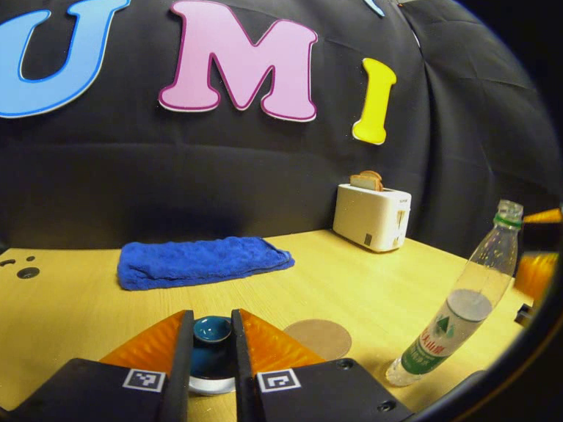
Query: The spot at pixel (394,188) is how far from the spot at pixel (325,298) in centimetres? Digits only.
Result: 58
Query: The spot at pixel (37,254) is how far from the spot at pixel (307,152) in centimetres? Digits only.
Result: 71
Query: The spot at pixel (39,118) is how far from the spot at pixel (337,164) in centimetres? Digits only.
Result: 70
Query: In this image, which is closer: the spot at pixel (210,81) or the spot at pixel (307,152)?
Result: spot at pixel (210,81)
Query: I want to know how far the spot at pixel (337,164) is from the camera. Use centimetres. Digits only.
Result: 63
